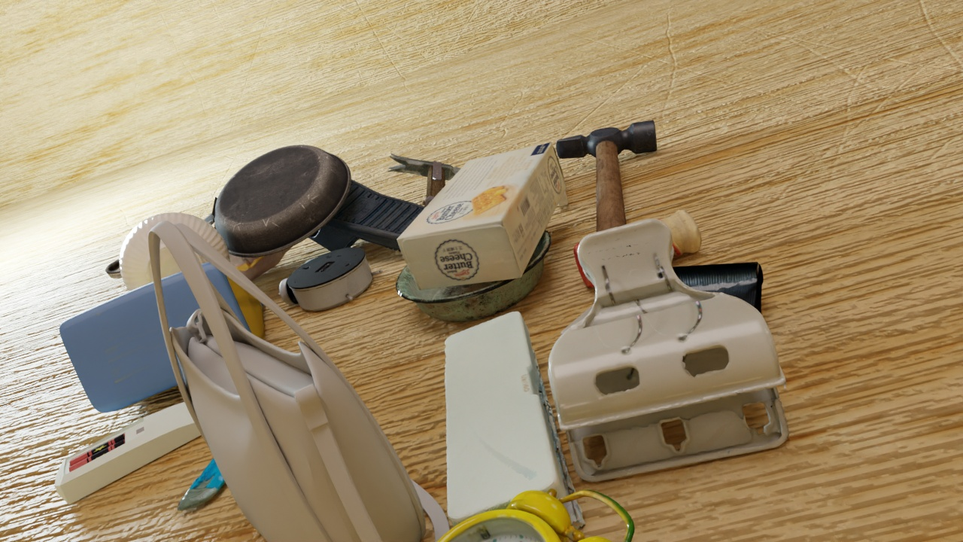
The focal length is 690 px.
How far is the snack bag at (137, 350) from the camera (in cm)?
73.1
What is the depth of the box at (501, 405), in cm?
45.9
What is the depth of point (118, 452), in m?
0.594
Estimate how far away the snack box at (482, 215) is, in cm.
68.2
